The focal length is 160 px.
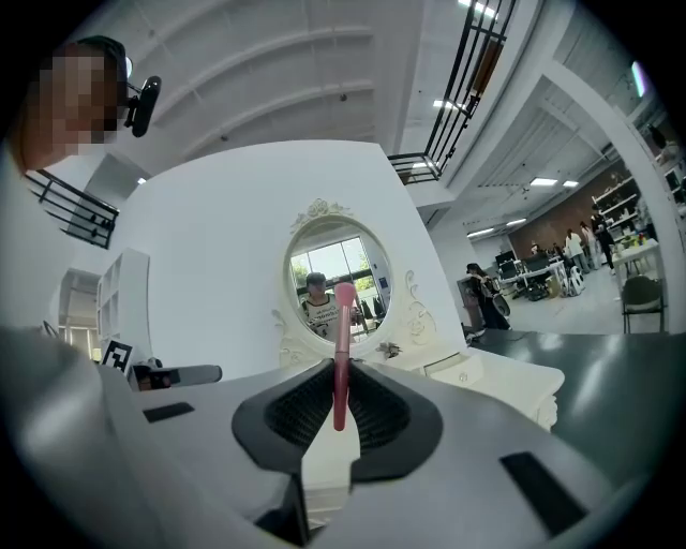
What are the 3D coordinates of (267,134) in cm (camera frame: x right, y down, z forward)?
(-192.5, -352.5, 297.3)

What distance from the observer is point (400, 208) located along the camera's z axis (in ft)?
2.438

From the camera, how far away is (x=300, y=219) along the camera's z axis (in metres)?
0.705

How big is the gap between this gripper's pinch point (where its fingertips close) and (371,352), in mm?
541

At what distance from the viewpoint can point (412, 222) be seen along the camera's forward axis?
728mm

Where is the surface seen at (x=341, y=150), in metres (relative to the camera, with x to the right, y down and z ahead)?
(-0.026, -0.790, 0.853)

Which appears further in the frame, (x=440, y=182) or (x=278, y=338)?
(x=440, y=182)

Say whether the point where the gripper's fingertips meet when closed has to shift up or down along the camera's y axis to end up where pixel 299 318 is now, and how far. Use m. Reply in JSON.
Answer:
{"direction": "down", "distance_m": 0.121}

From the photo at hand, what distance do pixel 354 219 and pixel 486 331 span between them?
2.896 metres

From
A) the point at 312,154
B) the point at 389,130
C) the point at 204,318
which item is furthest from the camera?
the point at 389,130

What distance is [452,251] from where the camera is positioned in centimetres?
359.8

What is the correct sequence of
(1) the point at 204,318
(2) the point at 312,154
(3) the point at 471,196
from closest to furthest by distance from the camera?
(1) the point at 204,318 → (2) the point at 312,154 → (3) the point at 471,196

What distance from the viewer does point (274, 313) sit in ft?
2.089

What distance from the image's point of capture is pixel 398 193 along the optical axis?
30.20 inches

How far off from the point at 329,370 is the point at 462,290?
4.287 meters

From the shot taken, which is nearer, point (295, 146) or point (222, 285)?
point (222, 285)

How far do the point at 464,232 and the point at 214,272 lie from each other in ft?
16.728

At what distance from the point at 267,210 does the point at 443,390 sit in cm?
90.9

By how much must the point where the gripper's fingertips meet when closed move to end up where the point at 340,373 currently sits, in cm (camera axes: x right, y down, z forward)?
(0.3, 1.5, -0.3)

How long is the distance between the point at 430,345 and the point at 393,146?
4.959 m

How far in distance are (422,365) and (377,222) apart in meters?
0.594

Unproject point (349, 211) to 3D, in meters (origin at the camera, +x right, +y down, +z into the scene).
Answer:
(0.020, -0.300, 0.705)

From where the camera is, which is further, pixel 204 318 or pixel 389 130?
pixel 389 130

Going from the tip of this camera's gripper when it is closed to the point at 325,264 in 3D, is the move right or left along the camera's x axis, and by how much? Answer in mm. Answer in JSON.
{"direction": "left", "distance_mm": 86}

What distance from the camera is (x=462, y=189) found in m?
2.198

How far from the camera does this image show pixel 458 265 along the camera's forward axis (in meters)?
3.522

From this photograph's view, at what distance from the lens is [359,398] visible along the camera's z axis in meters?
0.089
